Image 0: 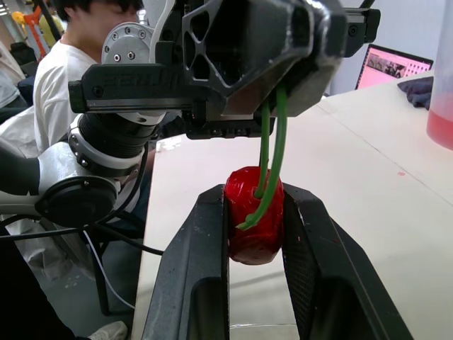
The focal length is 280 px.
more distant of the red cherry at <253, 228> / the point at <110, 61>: The point at <110, 61>.
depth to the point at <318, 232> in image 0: 66mm.
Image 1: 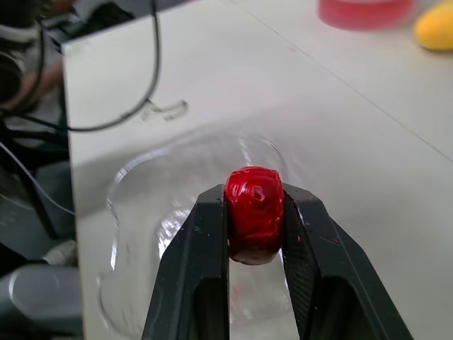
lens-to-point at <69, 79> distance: 525mm.
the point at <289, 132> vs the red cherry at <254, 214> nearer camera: The red cherry at <254, 214>.
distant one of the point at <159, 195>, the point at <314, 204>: The point at <159, 195>.
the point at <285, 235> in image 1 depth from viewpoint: 84mm.
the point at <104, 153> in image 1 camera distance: 379mm.
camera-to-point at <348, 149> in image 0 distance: 469mm.
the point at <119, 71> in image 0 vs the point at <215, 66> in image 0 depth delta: 42mm.
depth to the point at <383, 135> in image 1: 310mm.
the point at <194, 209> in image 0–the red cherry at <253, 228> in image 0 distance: 17mm.
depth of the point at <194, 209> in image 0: 75mm.
